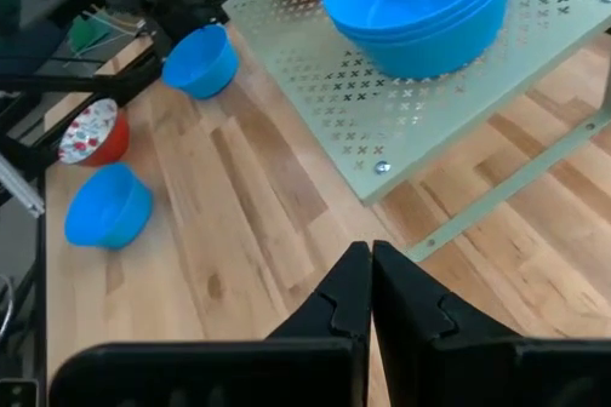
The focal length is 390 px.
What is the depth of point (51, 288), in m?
0.55
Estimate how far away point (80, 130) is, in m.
0.64
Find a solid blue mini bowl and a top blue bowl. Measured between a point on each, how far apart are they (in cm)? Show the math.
Solid blue mini bowl: at (429, 56), depth: about 23.3 cm
Top blue bowl: at (378, 1), depth: about 28.9 cm
Offset in the image plane: about 6.4 cm
Depth offset = 28.9 - 23.3 = 5.6 cm
Straight-line distance = sqrt(offset in the image plane^2 + depth offset^2) = sqrt(6.4^2 + 5.6^2) = 8.5 cm
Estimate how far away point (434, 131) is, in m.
0.24
